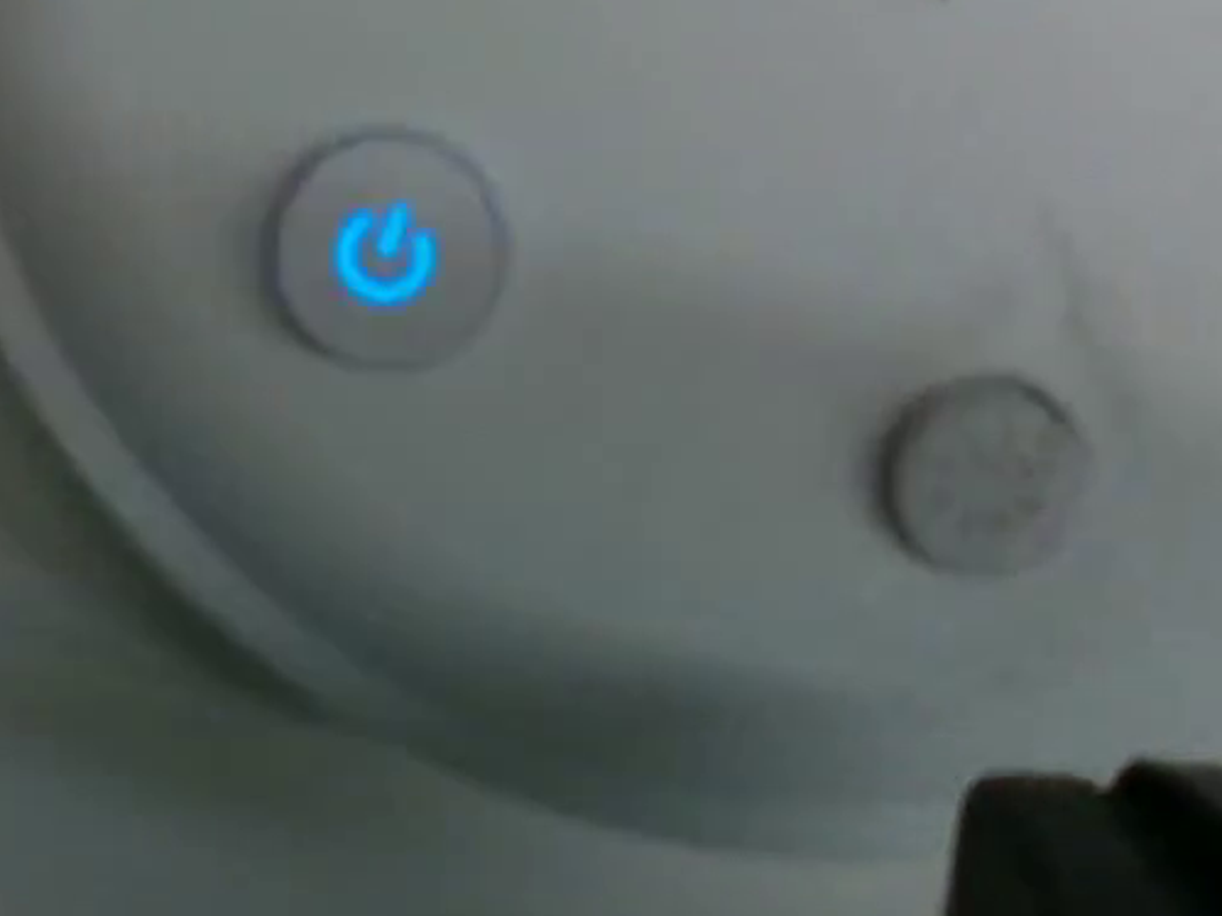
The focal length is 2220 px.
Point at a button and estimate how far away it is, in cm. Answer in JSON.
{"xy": [385, 231], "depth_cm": 14.4}
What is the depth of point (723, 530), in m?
0.146
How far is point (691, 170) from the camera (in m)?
0.143
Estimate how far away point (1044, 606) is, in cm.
14.5
